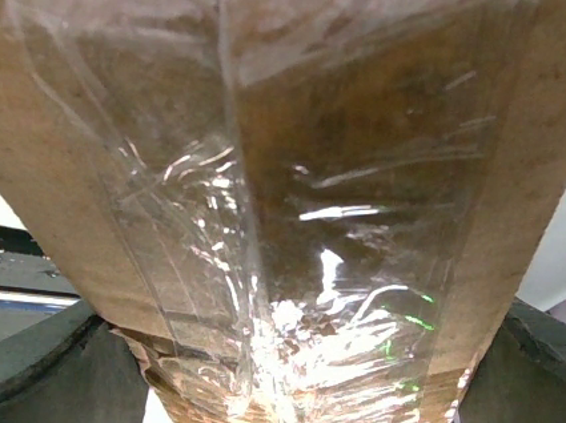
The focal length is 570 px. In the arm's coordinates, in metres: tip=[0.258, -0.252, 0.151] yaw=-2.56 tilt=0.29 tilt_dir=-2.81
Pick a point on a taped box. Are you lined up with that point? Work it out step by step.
Taped box: at (264, 79)
Spot straight below the gripper: (303, 268)
Offset right in the image ~ -0.011 m
Offset up in the image ~ 0.096 m
Image right, in the arm's axes = (cos(yaw), sin(yaw)) = (cos(-2.56), sin(-2.56)) = (-0.836, -0.549)
Image up, in the arm's axes = (-sin(yaw), cos(yaw)) = (0.549, -0.836)
Move = offset right * image right + offset up * image up = -0.011 * (-0.836, -0.549) + 0.096 * (0.549, -0.836) = (0.062, -0.074) m
Target = tip + move = (0.258, -0.252) + (0.062, -0.074) = (0.320, -0.326) m
Length of the move = sqrt(0.062**2 + (-0.074)**2) = 0.097 m
Lined up (within 0.02 m)? 0.097 >= 0.02, so no
